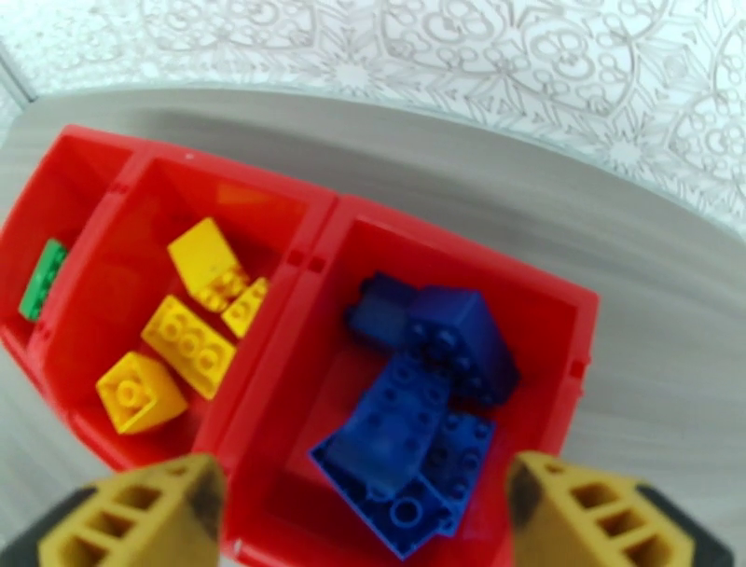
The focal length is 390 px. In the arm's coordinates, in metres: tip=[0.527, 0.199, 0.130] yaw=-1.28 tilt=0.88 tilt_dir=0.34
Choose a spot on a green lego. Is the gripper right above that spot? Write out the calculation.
Green lego: pixel (52, 255)
Spot straight below the gripper: (383, 467)
Offset right in the image ≈ -0.246 m
Offset up in the image ≈ 0.117 m
Image right, in the arm's axes = (cos(yaw), sin(yaw)) = (cos(-1.28), sin(-1.28)) = (0.287, -0.958)
Image up, in the arm's axes = (-sin(yaw), cos(yaw)) = (0.958, 0.287)
Move = offset right × image right + offset up × image up = -0.246 × (0.287, -0.958) + 0.117 × (0.958, 0.287) = (0.041, 0.269) m
Target = tip + move = (0.527, 0.199) + (0.041, 0.269) = (0.568, 0.468) m
Distance to move = √(0.041² + 0.269²) = 0.272 m
Lined up (within 0.02 m)? 0.272 ≥ 0.02, so no
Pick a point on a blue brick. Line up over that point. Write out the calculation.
Blue brick: pixel (454, 335)
Spot straight below the gripper: (383, 467)
Offset right in the image ≈ 0.030 m
Offset up in the image ≈ 0.053 m
Image right, in the arm's axes = (cos(yaw), sin(yaw)) = (cos(-1.28), sin(-1.28)) = (0.287, -0.958)
Image up, in the arm's axes = (-sin(yaw), cos(yaw)) = (0.958, 0.287)
Move = offset right × image right + offset up × image up = 0.030 × (0.287, -0.958) + 0.053 × (0.958, 0.287) = (0.059, -0.014) m
Target = tip + move = (0.527, 0.199) + (0.059, -0.014) = (0.586, 0.185) m
Distance to move = √(0.059² + (-0.014)²) = 0.061 m
Lined up to begin with (within 0.02 m)? 0.061 ≥ 0.02, so no
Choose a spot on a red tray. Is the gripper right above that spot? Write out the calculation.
Red tray: pixel (125, 217)
Spot straight below the gripper: (383, 467)
Offset right in the image ≈ -0.135 m
Offset up in the image ≈ 0.114 m
Image right, in the arm's axes = (cos(yaw), sin(yaw)) = (cos(-1.28), sin(-1.28)) = (0.287, -0.958)
Image up, in the arm's axes = (-sin(yaw), cos(yaw)) = (0.958, 0.287)
Move = offset right × image right + offset up × image up = -0.135 × (0.287, -0.958) + 0.114 × (0.958, 0.287) = (0.070, 0.162) m
Target = tip + move = (0.527, 0.199) + (0.070, 0.162) = (0.597, 0.361) m
Distance to move = √(0.070² + 0.162²) = 0.176 m
Lined up (within 0.02 m)? 0.176 ≥ 0.02, so no
